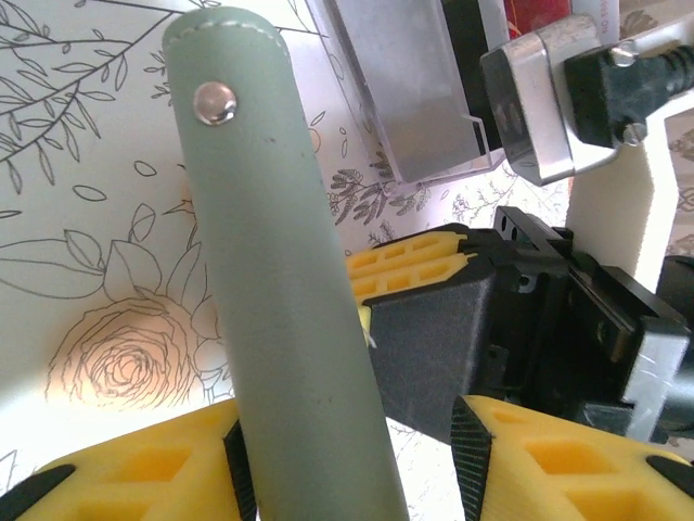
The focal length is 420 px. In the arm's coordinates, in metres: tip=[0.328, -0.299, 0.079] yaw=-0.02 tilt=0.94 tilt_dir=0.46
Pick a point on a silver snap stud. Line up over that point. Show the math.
Silver snap stud: at (213, 100)
Spot straight below the gripper: (206, 363)
Error right in the picture ≈ -0.031 m
Error up in the picture ≈ 0.062 m
Picture right, in the arm's axes = (cos(yaw), sin(yaw)) = (cos(-0.02), sin(-0.02)) = (1.000, -0.020)
Picture up, in the arm's axes = (-sin(yaw), cos(yaw)) = (0.020, 1.000)
Move = error right × picture right + error up × picture up = -0.031 × (1.000, -0.020) + 0.062 × (0.020, 1.000) = (-0.030, 0.063) m
Target = tip + move = (0.328, -0.299) + (-0.030, 0.063) = (0.298, -0.236) m
Length of the move = √((-0.030)² + 0.063²) = 0.070 m
Already lined up (within 0.02 m)? 0.070 ≥ 0.02, so no
